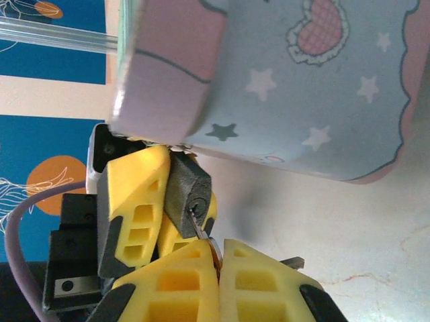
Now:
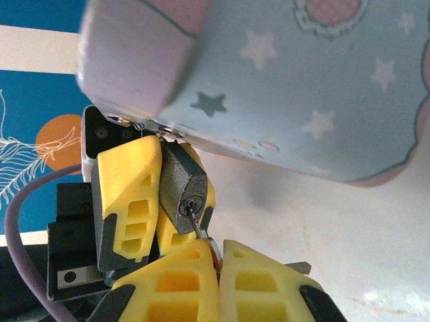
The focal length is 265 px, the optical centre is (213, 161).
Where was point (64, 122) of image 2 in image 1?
[56, 163]
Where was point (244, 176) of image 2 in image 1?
[222, 192]
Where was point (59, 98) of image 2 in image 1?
[53, 140]
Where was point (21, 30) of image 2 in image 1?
[23, 80]
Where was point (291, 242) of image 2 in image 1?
[264, 243]
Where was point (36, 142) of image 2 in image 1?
[27, 183]
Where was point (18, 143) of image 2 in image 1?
[8, 184]
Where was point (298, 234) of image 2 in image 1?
[268, 232]
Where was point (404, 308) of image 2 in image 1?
[353, 272]
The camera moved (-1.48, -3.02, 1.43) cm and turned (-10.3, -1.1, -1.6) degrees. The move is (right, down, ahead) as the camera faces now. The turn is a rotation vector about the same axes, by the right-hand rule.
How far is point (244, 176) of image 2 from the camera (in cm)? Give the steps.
Same point in image 1: (222, 192)
Lens distortion: small
With the camera's turn undone = (222, 192) rotated by (10.3, 1.1, 1.6) degrees = (227, 145)
Shift in y = 145 - 176 = -31 px
Pixels from centre = 145 - 161 = -16 px
Depth = (focal length · move down - pixels from centre · move ahead) / shift = (265 · (-3.02) - (-16) · 1.43) / (-31) = (-800.3 - (-22.88)) / (-31) = -777.42 / (-31) = 25.1 cm
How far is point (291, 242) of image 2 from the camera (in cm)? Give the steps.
Same point in image 1: (264, 243)
Lens distortion: small
With the camera's turn undone = (264, 243) rotated by (10.3, 1.1, 1.6) degrees = (266, 195)
Shift in y = 195 - 242 = -47 px
Pixels from centre = 195 - 161 = 34 px
Depth = (focal length · move down - pixels from centre · move ahead) / shift = (265 · (-3.02) - 34 · 1.43) / (-47) = (-800.3 - 48.62) / (-47) = -848.92 / (-47) = 18.1 cm
